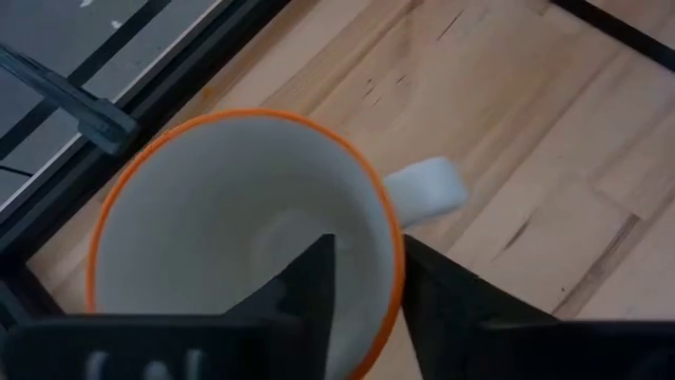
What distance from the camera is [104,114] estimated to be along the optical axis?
0.189m

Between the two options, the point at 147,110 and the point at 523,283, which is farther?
the point at 147,110

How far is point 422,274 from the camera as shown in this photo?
8.1 centimetres

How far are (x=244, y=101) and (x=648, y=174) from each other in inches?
9.02

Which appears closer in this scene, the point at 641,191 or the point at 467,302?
the point at 467,302

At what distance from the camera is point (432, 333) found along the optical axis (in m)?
0.076

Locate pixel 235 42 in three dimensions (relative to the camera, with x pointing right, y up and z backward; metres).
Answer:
(-0.065, 0.093, -0.211)

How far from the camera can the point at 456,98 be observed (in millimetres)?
197

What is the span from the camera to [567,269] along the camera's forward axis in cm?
17.4

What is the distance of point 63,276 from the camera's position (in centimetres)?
19.2

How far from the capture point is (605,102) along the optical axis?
0.191 meters

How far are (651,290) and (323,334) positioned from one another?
0.610 feet

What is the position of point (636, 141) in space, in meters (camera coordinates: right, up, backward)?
(0.163, 0.028, -0.185)

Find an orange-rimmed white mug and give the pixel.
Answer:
(244, 226)

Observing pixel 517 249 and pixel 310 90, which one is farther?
pixel 310 90

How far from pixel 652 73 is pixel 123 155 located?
30.9cm

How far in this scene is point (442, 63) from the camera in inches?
7.95

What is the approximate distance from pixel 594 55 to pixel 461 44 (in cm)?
7.6
